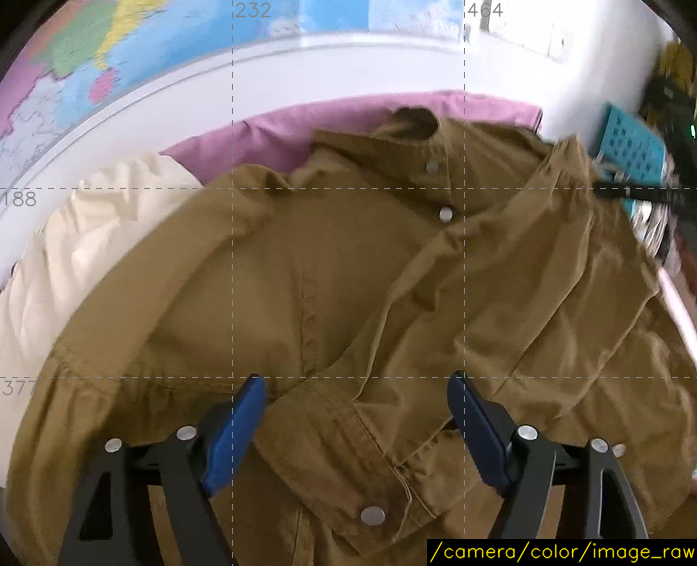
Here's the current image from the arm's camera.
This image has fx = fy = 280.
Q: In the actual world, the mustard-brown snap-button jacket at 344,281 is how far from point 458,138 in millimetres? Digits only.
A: 229
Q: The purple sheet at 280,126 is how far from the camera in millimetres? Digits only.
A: 260
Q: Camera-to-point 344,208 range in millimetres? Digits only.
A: 219
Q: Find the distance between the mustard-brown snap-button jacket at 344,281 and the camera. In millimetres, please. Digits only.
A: 179
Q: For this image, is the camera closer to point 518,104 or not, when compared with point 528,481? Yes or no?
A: No
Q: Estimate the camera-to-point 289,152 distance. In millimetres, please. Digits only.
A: 280
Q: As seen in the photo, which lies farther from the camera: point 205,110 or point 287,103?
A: point 287,103
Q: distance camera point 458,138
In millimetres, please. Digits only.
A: 272
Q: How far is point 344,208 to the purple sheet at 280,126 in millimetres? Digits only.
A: 135
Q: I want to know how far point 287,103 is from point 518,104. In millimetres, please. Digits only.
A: 409
